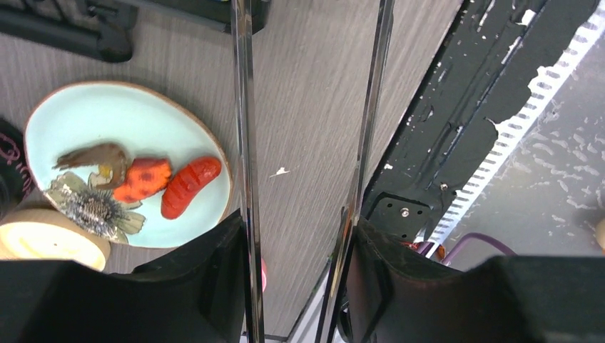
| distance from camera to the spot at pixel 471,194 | 36.4 cm |
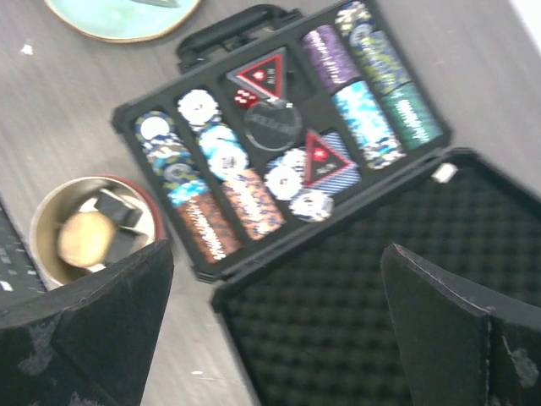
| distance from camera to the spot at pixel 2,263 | 40.9 cm |
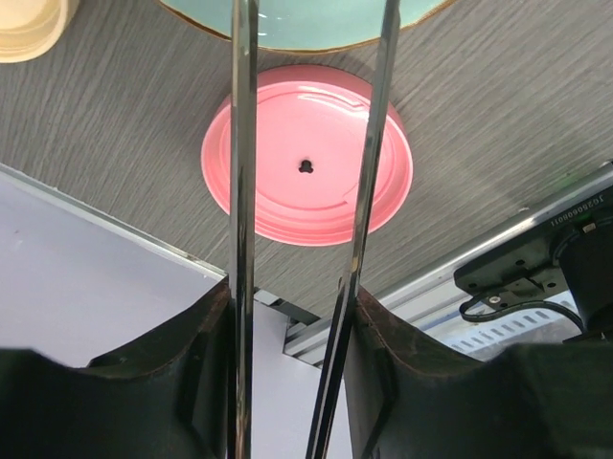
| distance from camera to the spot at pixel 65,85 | 23.3 cm |
